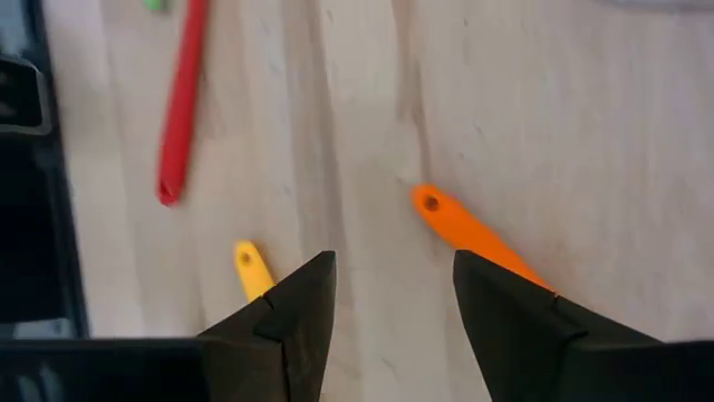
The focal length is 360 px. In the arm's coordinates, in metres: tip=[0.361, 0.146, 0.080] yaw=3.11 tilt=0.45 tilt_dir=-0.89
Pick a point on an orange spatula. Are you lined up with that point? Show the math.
Orange spatula: at (474, 237)
Where the gripper would land: (426, 234)
Gap right in the image ≈ 0.024 m
Gap up in the image ≈ 0.001 m
Image right, in the arm's axes = (cos(yaw), sin(yaw)) = (cos(3.11), sin(3.11)) = (-1.000, 0.032)
Image up, in the arm's axes = (-sin(yaw), cos(yaw)) = (-0.032, -1.000)
Move = gap right · image right + gap up · image up = 0.024 · (-1.000, 0.032) + 0.001 · (-0.032, -1.000) = (-0.024, 0.000) m
New position = tip + move = (0.361, 0.146) + (-0.024, 0.000) = (0.337, 0.146) m
Length of the move = √((-0.024)² + 0.000²) = 0.024 m
Lined up (within 0.02 m)? 0.024 ≥ 0.02, so no
